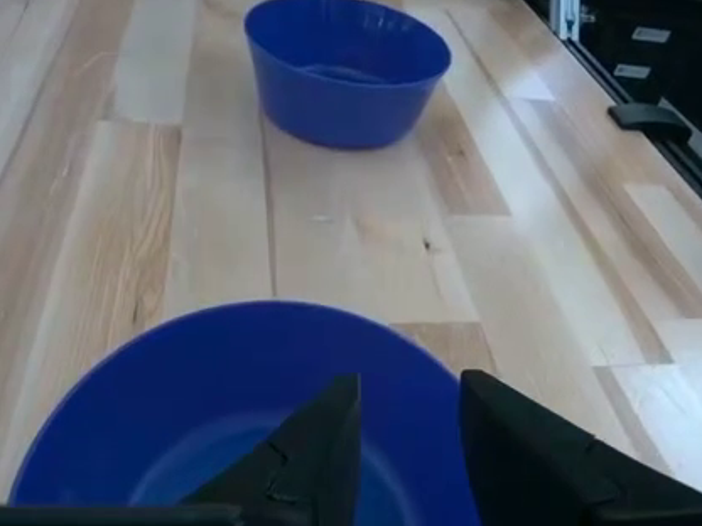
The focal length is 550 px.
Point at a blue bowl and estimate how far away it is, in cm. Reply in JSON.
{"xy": [351, 61], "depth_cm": 37.2}
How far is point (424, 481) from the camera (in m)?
0.171
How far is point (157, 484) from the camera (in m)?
0.163
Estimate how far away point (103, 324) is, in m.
0.209
